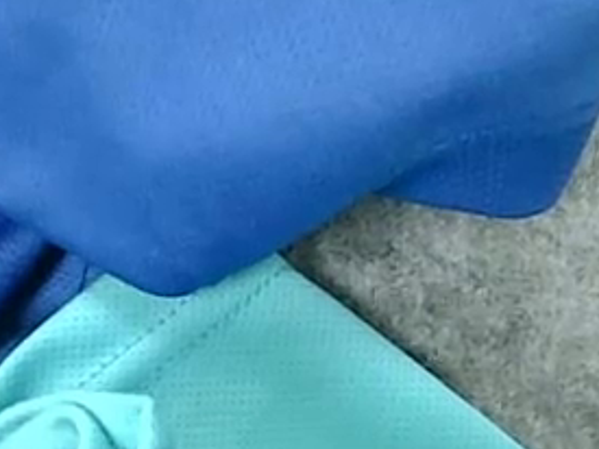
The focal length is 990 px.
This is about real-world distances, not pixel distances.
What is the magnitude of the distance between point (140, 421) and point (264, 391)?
0.104ft

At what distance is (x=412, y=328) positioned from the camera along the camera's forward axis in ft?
0.60

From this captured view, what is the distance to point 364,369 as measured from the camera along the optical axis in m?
0.16

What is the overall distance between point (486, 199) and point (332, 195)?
1.00 inches

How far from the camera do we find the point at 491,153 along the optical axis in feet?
0.46

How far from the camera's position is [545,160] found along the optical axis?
0.14 m

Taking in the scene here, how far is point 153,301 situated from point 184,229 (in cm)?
2.0

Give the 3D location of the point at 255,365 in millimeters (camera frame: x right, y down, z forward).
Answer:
(-7, 23, 160)

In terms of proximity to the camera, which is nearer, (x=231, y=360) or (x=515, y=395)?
(x=231, y=360)

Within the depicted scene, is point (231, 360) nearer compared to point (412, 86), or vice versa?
point (412, 86)

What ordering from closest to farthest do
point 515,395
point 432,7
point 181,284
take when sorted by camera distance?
point 432,7 → point 181,284 → point 515,395

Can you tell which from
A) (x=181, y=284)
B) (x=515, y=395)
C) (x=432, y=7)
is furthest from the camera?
(x=515, y=395)

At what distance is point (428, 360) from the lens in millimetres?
183

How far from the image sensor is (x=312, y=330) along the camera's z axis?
16.2 cm

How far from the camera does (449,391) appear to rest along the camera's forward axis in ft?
0.54

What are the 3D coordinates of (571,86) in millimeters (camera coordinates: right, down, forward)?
(33, -17, 131)

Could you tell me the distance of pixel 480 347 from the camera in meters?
0.18

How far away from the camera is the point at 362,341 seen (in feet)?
0.54

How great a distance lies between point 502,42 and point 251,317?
0.06 m

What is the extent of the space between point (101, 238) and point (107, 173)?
0.01 m

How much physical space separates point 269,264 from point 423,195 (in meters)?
0.03

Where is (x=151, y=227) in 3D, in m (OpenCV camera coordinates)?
(-0.021, 0.000, 0.139)

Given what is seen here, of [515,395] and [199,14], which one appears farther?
[515,395]
